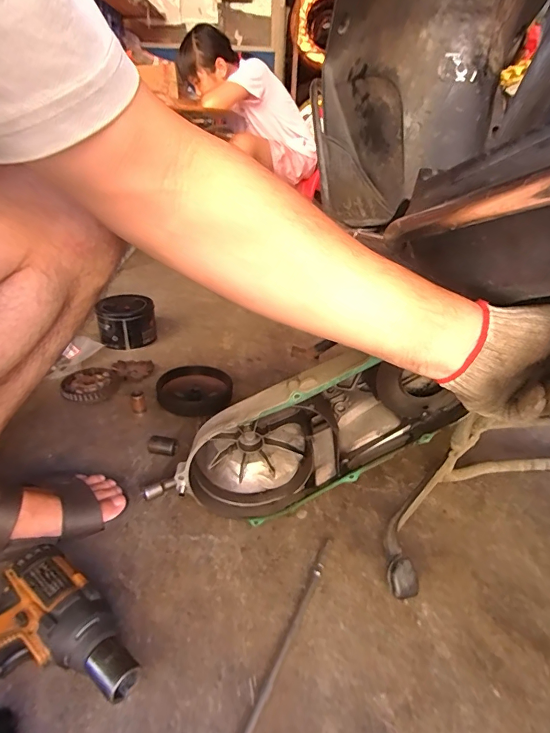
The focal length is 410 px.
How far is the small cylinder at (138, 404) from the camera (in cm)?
71.1
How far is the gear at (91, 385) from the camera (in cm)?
77.0
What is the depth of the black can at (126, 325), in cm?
94.4
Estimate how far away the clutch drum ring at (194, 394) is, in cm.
75.2
